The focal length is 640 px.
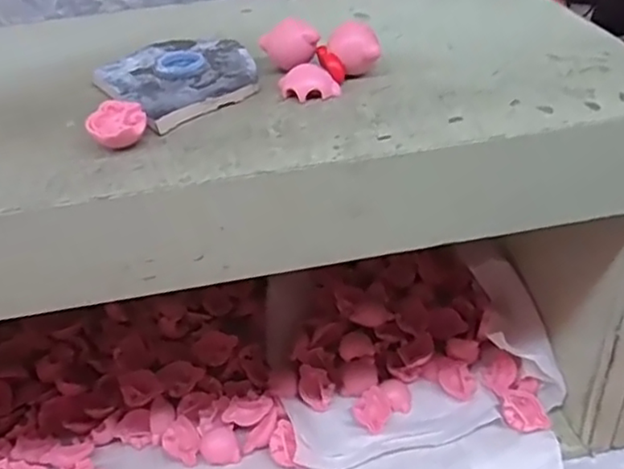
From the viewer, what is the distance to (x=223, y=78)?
0.36 m

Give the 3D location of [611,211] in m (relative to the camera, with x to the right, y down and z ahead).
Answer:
(0.163, -0.012, 0.349)

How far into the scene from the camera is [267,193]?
30.4cm

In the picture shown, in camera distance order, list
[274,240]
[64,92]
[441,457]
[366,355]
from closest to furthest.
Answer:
[274,240]
[64,92]
[441,457]
[366,355]

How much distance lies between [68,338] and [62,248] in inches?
11.34

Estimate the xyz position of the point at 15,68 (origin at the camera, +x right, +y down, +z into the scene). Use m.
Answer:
(-0.195, -0.109, 0.422)

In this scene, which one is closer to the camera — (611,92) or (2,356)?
(611,92)

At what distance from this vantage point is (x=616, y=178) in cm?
33.8

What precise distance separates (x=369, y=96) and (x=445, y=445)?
0.28 metres

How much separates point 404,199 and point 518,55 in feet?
0.41

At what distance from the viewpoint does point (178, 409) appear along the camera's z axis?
0.51m

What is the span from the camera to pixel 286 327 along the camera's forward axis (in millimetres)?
574

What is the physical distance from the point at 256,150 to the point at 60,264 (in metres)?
0.11

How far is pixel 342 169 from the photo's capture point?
0.31 m

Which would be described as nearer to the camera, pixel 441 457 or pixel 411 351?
pixel 441 457

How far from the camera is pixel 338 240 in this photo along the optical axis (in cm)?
32.7

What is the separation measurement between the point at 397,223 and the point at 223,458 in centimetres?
25.9

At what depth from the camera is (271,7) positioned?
0.50m

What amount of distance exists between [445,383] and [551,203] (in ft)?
0.76

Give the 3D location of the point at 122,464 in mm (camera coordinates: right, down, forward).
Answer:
(-145, 176, 492)

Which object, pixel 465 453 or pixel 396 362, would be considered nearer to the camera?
pixel 465 453

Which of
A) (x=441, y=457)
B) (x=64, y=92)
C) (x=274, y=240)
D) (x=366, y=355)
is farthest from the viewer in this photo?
(x=366, y=355)

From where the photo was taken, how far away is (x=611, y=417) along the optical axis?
1.512 ft
